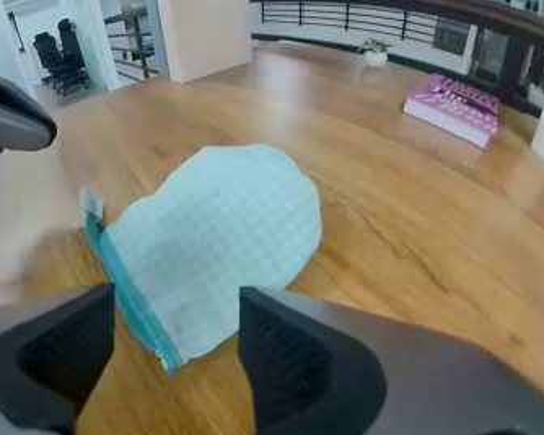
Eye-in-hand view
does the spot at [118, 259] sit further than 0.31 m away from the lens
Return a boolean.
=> False
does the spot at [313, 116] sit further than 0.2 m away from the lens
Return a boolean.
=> True
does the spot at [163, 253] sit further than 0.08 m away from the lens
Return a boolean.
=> True
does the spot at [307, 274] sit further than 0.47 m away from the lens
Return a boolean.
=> False
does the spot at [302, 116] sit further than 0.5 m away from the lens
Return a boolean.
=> False
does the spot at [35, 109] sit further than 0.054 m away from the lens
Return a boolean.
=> True
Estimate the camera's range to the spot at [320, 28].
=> Roughly 4.857 m.
